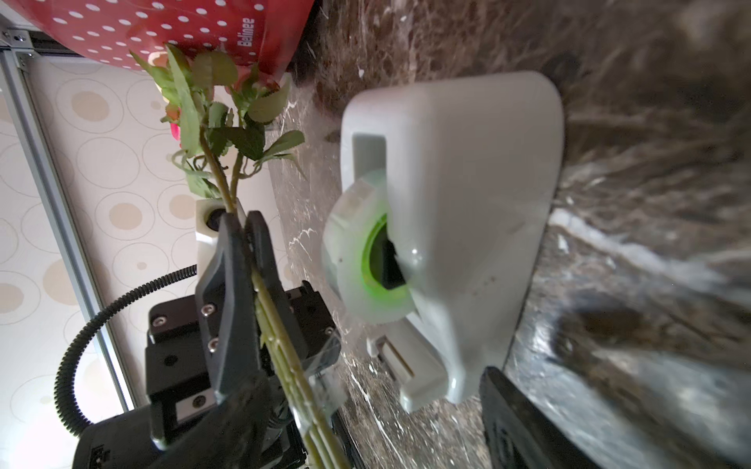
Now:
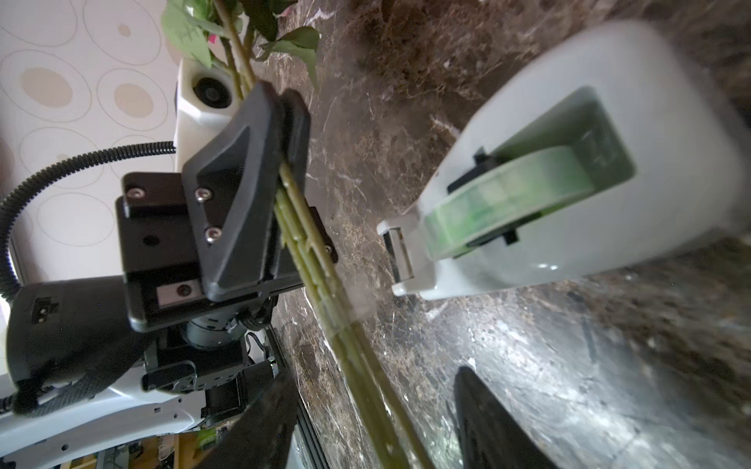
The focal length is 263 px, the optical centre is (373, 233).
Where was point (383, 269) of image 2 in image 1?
hidden
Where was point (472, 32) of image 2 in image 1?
hidden
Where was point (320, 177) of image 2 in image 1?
[318, 228]
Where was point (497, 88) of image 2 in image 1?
hidden
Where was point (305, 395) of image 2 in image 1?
[354, 434]
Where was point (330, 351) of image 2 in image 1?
[358, 383]
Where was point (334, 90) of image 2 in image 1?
[309, 157]
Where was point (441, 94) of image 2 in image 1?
hidden
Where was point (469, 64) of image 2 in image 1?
hidden
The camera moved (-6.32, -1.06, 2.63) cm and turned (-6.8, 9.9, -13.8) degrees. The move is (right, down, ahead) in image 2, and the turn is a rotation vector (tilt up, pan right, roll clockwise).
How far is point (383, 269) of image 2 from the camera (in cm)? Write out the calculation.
Match in image 1: hidden, so can't triangulate
Estimated depth ≈ 21.5 cm
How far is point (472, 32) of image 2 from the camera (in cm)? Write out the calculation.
Match in image 1: hidden, so can't triangulate
Estimated depth ≈ 13.5 cm
